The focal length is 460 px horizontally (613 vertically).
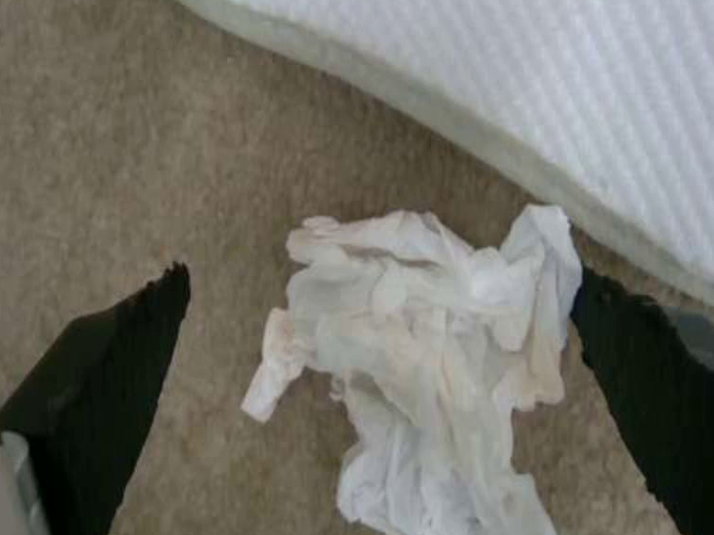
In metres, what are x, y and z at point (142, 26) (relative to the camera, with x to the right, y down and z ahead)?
(-0.065, -0.055, 0.137)

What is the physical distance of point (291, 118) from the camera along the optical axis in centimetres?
13.6

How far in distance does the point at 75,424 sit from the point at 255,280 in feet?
0.245

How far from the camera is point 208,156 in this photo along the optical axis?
0.140 meters

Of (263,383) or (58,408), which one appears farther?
(263,383)

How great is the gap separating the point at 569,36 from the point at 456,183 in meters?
0.040

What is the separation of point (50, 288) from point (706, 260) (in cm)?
19.9

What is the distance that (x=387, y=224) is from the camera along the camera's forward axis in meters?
0.128

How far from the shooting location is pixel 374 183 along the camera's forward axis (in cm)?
13.6

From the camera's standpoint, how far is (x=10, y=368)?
0.526 ft

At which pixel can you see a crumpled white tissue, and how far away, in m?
(430,370), 0.127 m

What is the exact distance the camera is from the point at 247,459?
0.155m

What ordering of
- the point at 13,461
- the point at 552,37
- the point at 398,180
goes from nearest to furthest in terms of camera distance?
the point at 13,461 → the point at 552,37 → the point at 398,180

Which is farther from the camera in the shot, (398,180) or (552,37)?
(398,180)

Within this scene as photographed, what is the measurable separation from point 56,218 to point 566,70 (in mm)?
157

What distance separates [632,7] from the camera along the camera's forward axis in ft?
0.349

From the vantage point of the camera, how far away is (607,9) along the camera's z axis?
0.349 ft

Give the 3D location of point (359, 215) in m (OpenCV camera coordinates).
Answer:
(0.000, -0.012, 0.138)
